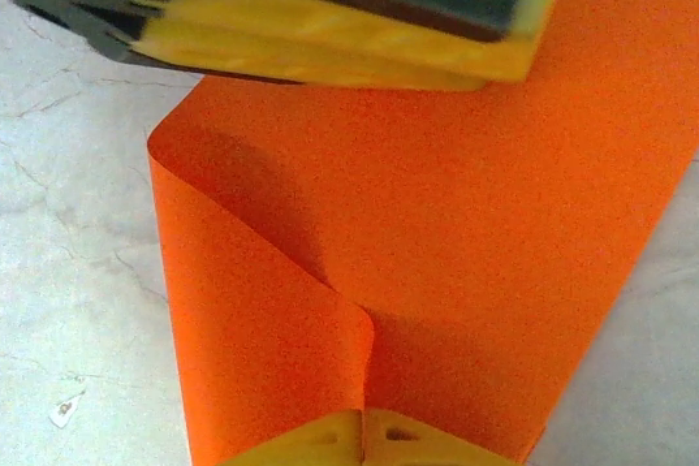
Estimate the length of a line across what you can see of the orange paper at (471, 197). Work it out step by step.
Real span ≈ 10.3 cm
Opposite edges: (158, 208), (672, 191)
Apparent span = √((672 − 158)² + (208 − 191)²) = 514 px
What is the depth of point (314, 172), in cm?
10.4
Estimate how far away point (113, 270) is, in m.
0.122
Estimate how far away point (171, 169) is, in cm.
11.6
